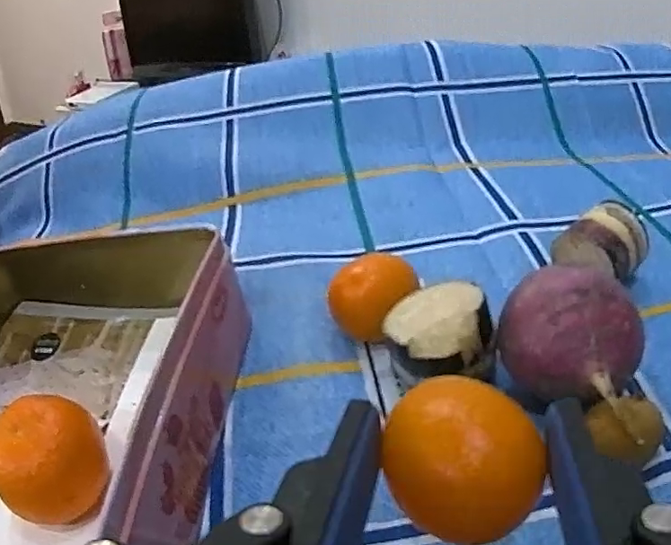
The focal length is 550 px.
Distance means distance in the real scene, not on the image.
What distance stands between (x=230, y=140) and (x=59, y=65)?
10.144 ft

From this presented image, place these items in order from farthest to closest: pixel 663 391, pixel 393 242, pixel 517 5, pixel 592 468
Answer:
pixel 517 5
pixel 393 242
pixel 663 391
pixel 592 468

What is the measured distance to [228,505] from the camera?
0.568ft

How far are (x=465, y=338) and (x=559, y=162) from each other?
0.22m

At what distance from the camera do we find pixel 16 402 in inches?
6.78

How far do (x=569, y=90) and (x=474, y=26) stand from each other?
113.6cm

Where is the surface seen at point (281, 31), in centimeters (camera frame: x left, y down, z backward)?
(21.5, -81.2, -175.2)

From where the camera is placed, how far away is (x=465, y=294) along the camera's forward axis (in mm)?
180

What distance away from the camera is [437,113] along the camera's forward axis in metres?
0.37

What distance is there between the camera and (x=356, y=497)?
0.09 m

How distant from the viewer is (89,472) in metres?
0.17

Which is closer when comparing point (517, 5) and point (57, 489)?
point (57, 489)

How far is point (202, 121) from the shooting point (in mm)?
380

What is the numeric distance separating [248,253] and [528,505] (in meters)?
0.22

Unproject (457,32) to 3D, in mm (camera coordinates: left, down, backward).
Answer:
(-312, -667, -1392)

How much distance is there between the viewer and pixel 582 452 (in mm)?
89

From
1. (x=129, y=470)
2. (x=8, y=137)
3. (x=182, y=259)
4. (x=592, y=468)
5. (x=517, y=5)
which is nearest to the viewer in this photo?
(x=592, y=468)

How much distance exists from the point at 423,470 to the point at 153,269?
18.0 centimetres

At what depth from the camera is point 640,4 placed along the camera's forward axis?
105.5 centimetres

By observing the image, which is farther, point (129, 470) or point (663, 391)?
point (663, 391)

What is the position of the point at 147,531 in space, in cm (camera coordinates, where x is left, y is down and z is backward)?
(5.6, 7.1, -13.7)

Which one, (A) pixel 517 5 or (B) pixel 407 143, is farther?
(A) pixel 517 5

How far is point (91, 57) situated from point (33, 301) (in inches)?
109.47
